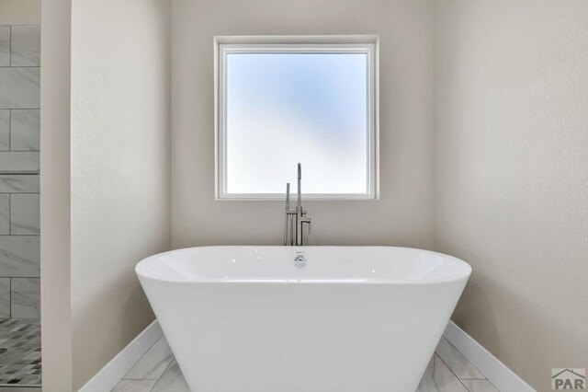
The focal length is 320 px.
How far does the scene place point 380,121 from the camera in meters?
2.47

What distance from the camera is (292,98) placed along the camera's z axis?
261cm

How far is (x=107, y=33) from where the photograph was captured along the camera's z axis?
5.51 ft

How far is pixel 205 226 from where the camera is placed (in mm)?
2477

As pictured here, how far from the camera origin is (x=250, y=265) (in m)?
2.23

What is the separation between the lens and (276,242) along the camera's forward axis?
2.48 metres

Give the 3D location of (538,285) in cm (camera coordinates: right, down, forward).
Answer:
(105, 39, 139)

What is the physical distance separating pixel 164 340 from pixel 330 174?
1687 millimetres

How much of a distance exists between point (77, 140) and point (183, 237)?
1.19 meters

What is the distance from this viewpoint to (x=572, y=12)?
4.01 feet

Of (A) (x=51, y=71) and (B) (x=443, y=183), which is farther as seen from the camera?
(B) (x=443, y=183)

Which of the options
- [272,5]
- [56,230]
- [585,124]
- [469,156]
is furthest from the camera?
[272,5]

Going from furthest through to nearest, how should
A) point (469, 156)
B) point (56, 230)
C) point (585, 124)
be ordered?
1. point (469, 156)
2. point (56, 230)
3. point (585, 124)

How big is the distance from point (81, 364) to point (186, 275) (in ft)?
2.25

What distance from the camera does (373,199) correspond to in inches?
97.0

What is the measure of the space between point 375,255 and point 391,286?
882 millimetres

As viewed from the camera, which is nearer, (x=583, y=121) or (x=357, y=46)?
(x=583, y=121)

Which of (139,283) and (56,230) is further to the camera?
(139,283)

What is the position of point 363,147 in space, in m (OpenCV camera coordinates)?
(0.56, -0.39, 2.61)

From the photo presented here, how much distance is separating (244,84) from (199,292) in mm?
1810

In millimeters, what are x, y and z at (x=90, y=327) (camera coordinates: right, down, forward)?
(-962, 619, 1522)

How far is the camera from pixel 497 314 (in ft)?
5.52

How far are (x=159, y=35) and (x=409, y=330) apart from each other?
2419mm
